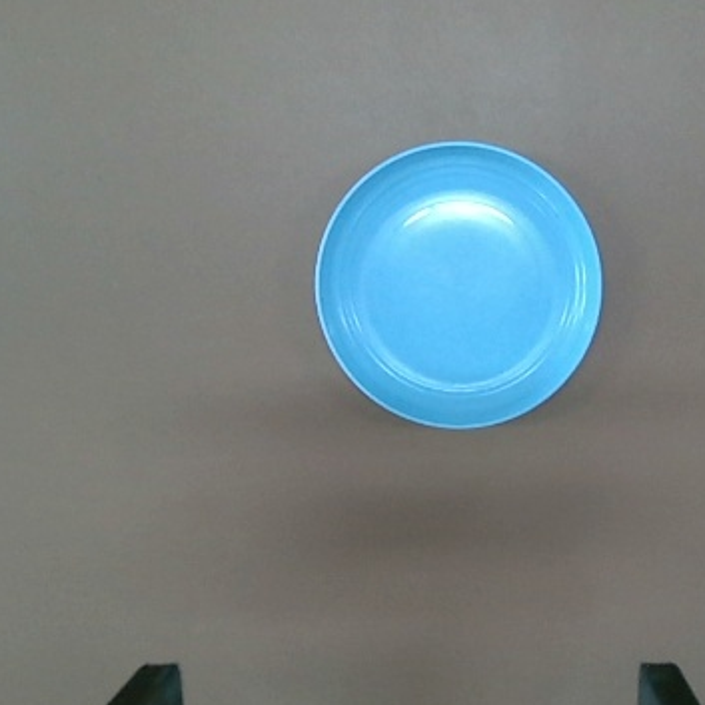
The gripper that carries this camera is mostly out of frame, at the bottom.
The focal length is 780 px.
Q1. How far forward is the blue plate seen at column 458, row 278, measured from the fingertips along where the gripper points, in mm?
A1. ~398 millimeters

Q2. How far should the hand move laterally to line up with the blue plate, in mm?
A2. 7 millimeters to the right

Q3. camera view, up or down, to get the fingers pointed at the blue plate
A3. Up

